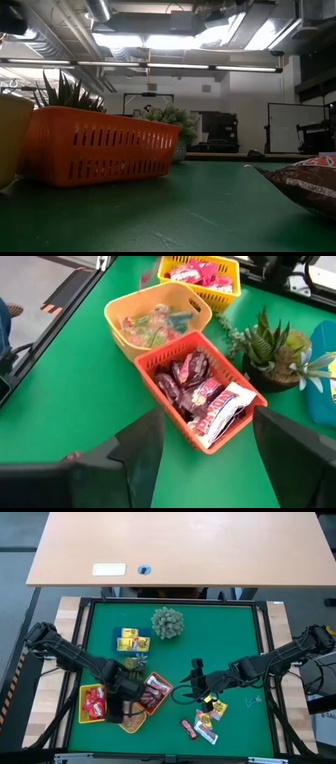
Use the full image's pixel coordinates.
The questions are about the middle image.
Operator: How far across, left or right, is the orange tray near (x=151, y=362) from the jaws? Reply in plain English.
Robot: Probably 5.9 cm left.
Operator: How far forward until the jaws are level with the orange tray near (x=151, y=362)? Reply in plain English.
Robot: I'd say 21.2 cm.
